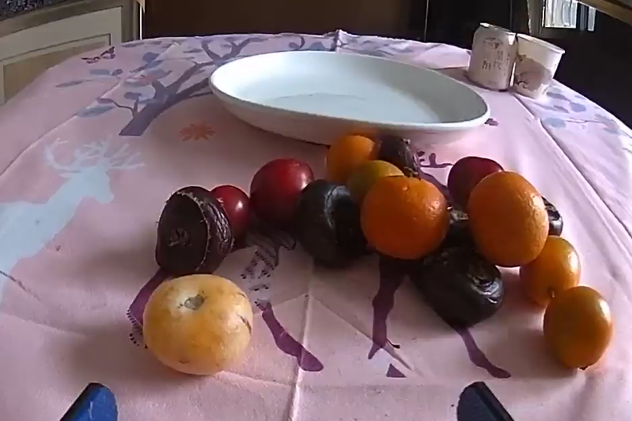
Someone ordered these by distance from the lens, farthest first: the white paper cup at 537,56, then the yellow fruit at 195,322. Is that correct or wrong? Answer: correct
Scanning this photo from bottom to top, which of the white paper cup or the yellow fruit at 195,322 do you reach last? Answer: the white paper cup
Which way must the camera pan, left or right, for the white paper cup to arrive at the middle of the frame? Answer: right
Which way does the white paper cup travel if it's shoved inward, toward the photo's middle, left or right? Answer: left
